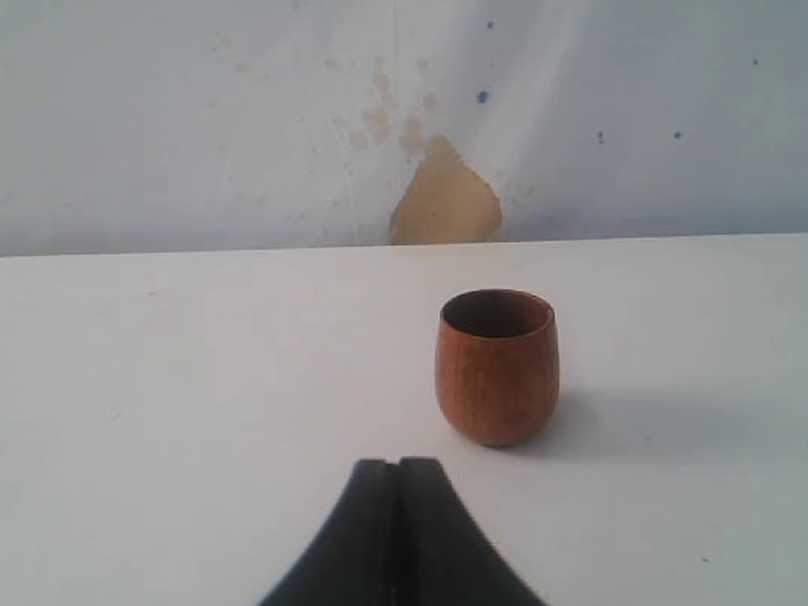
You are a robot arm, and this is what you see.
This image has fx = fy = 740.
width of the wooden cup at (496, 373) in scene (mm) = 70
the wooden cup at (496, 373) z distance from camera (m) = 0.408
